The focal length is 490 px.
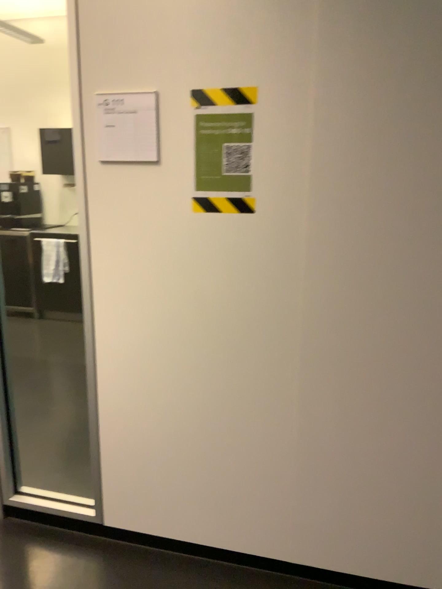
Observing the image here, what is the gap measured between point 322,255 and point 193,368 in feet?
1.96

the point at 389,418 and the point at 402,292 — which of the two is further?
the point at 389,418

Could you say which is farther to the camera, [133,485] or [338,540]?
[133,485]

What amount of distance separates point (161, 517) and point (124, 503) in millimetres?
157

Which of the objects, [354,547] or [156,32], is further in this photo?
[354,547]

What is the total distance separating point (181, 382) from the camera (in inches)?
69.1

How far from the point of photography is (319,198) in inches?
58.5

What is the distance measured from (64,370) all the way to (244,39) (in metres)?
2.88

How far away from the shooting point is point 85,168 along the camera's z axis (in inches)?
66.2

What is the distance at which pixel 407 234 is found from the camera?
4.73 feet

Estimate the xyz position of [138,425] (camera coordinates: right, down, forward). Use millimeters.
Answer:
(-306, 515, 1842)

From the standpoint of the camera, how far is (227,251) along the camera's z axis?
1.60 m

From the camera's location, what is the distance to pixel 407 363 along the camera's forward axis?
1.52 m

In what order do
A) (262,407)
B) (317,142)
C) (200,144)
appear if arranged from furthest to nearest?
1. (262,407)
2. (200,144)
3. (317,142)

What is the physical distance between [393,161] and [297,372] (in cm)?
72

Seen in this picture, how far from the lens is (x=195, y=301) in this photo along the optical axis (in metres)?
1.67

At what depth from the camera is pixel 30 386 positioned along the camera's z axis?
2262 millimetres

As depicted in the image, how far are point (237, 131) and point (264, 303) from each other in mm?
550

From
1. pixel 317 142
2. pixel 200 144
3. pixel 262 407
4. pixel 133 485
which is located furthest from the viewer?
pixel 133 485

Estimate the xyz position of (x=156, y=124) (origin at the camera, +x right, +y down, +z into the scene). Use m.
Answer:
(-0.20, -0.52, 1.57)

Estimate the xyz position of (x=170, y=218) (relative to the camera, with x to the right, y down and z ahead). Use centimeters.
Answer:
(-16, -23, 163)

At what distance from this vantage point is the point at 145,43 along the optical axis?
152 cm

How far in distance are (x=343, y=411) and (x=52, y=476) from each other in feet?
4.93
